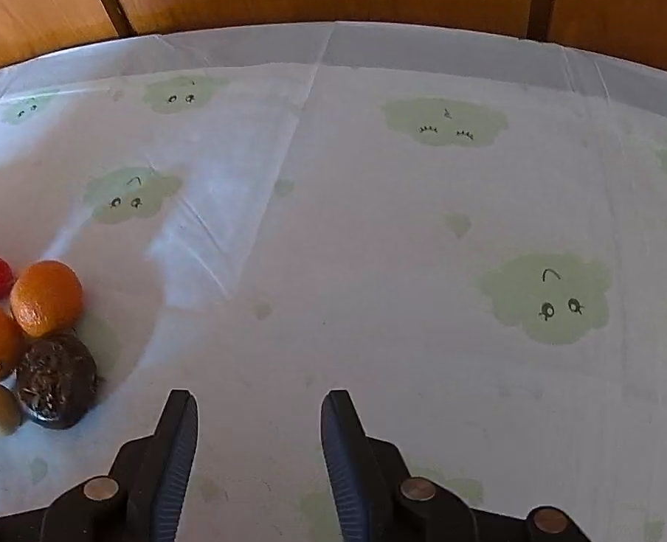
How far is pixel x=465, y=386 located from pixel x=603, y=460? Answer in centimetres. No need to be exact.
7
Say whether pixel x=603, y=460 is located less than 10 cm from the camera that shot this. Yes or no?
No.
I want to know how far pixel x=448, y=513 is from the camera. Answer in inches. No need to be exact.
3
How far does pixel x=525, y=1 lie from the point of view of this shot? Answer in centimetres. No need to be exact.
28
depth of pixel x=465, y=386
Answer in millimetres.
176
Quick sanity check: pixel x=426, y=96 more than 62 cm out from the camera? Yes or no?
No.
